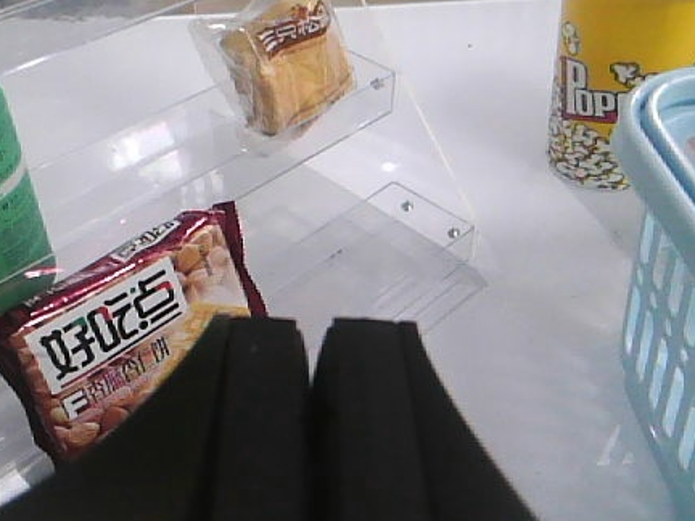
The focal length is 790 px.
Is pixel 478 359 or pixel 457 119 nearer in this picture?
pixel 478 359

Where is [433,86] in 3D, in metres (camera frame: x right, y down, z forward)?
(0.084, -0.170, 0.761)

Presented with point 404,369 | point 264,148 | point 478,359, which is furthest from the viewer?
point 478,359

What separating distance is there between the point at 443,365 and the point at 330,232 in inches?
5.78

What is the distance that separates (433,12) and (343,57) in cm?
39.4

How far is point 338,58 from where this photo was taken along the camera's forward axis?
1.692ft

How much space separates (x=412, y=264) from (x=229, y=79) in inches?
7.56

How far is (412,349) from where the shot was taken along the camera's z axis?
106 mm

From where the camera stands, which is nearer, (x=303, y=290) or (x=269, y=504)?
(x=269, y=504)

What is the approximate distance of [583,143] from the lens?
0.619 metres

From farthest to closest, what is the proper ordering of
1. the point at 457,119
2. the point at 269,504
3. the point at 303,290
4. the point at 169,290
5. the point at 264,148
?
the point at 457,119
the point at 303,290
the point at 264,148
the point at 169,290
the point at 269,504

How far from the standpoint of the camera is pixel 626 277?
22.41 inches

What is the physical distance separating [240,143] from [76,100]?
334 mm

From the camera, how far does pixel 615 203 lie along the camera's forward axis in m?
0.628

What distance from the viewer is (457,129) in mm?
706

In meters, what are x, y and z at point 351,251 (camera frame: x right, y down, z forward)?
(0.003, -0.007, 0.589)

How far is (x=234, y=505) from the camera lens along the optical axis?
0.077 meters

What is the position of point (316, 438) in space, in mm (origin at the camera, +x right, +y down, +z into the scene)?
(-4, 21, 94)

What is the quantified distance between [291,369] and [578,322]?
1.530 ft

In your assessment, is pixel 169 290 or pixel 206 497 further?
pixel 169 290

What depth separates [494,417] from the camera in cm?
48.4

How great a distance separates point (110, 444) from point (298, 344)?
0.107 ft

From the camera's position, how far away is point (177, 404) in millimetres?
90
